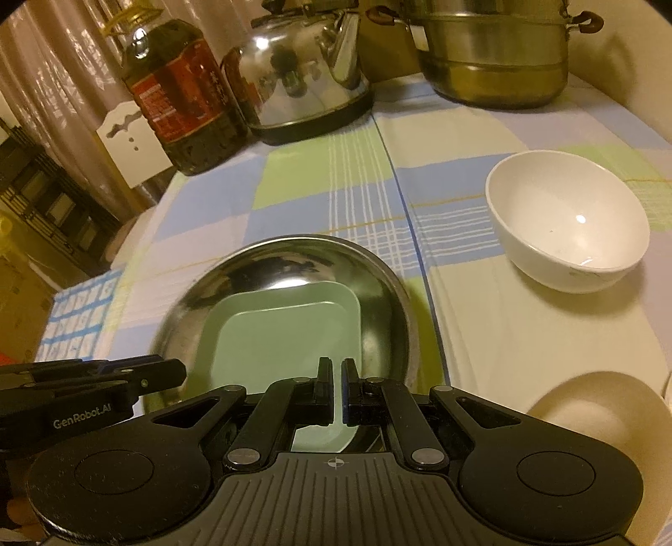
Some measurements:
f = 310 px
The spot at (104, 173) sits 147.6 centimeters from the camera.
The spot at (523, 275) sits 20.8 centimeters from the camera.
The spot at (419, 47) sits 35.2 centimeters from the camera.
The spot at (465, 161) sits 30.6 centimeters from the camera.
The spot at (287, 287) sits 25.6 centimeters from the camera.
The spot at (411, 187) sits 30.6 centimeters from the camera.
